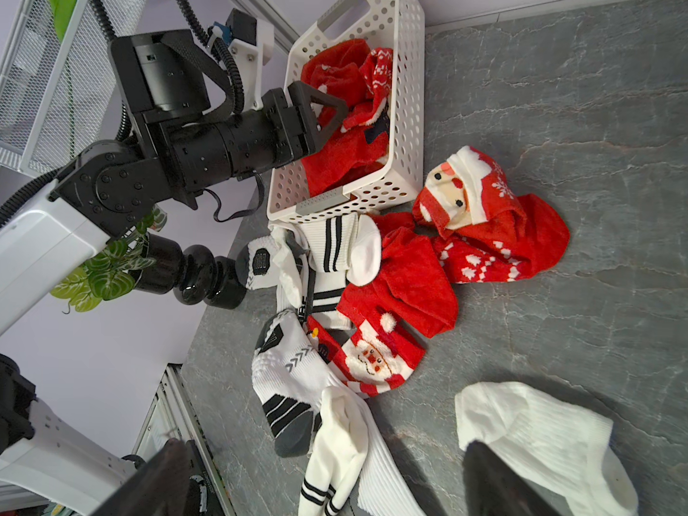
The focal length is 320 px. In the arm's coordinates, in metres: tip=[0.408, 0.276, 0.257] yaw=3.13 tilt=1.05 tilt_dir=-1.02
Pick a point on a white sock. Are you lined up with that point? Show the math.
White sock: at (546, 449)
Going straight down, the gripper lands at: (523, 430)
Gap right in the picture ≈ 0.013 m
Gap up in the picture ≈ -0.012 m
Picture right, in the arm's axes = (cos(yaw), sin(yaw)) = (cos(3.13), sin(3.13)) = (-1.000, 0.012)
Picture up, in the arm's axes = (-sin(yaw), cos(yaw)) = (-0.012, -1.000)
Move = gap right * picture right + gap up * picture up = 0.013 * (-1.000, 0.012) + (-0.012) * (-0.012, -1.000) = (-0.013, 0.012) m
Goal = tip + move = (0.408, 0.276) + (-0.013, 0.012) = (0.395, 0.288) m
Distance to move = sqrt((-0.013)^2 + 0.012^2) = 0.018 m
Lined up (within 0.02 m)? 0.018 < 0.02, so yes
